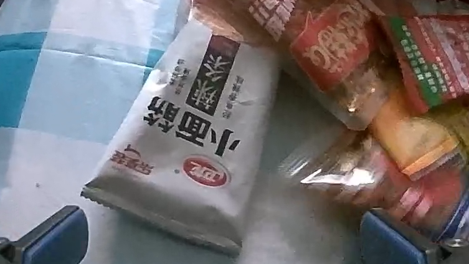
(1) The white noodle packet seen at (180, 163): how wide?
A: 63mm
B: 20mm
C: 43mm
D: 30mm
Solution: A
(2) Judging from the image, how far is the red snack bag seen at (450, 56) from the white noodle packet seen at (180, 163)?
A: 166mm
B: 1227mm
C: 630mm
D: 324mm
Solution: A
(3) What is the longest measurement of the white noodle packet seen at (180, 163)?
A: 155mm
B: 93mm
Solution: B
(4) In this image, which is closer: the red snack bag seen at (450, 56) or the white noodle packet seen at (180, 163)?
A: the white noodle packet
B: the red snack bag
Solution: A
